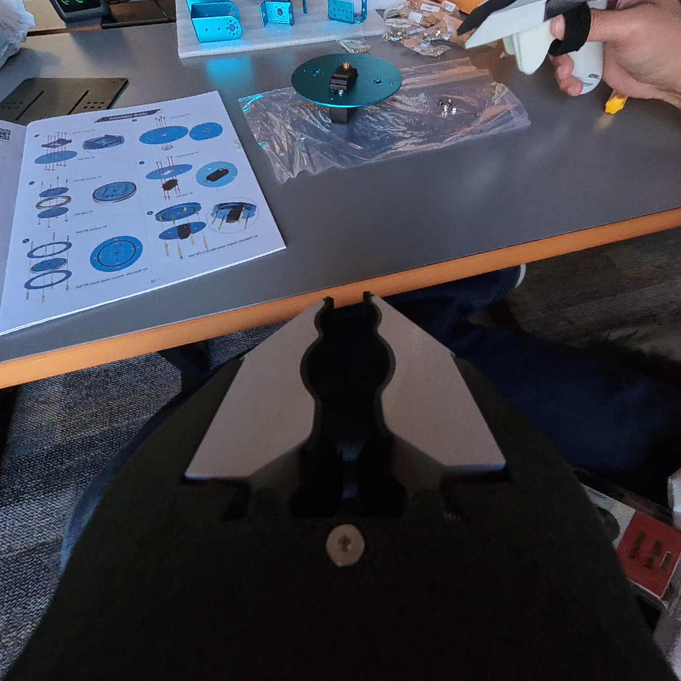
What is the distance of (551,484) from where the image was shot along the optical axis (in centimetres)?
6.2

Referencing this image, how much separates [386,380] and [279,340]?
3.8 centimetres

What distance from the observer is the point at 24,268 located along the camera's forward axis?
25.5 centimetres

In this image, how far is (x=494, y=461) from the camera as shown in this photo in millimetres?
66

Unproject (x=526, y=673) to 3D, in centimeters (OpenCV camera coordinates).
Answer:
(2.3, 4.1, 3.9)

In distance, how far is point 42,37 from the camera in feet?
1.540

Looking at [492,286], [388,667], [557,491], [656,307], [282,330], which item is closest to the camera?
[388,667]

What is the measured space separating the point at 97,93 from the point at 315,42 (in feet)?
0.982

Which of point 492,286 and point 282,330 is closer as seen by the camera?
point 282,330

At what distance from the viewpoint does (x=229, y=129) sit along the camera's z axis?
1.122ft

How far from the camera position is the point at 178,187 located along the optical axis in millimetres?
298

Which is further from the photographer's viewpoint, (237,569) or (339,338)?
(339,338)

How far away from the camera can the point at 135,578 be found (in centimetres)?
5.2

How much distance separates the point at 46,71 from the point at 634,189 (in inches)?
28.10

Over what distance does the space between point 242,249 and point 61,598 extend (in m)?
0.241

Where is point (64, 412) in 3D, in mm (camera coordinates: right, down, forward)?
(-832, 216, 997)

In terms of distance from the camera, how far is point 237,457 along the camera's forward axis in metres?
0.069

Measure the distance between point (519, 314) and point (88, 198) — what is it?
1182mm

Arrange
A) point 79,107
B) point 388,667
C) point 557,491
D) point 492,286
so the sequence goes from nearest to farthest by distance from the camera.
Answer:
point 388,667
point 557,491
point 492,286
point 79,107

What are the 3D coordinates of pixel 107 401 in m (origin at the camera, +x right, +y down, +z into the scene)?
(-0.714, 0.185, 1.006)

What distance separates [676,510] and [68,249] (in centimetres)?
52.5

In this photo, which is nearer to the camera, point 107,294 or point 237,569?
point 237,569

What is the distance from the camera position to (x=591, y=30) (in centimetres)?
26.1
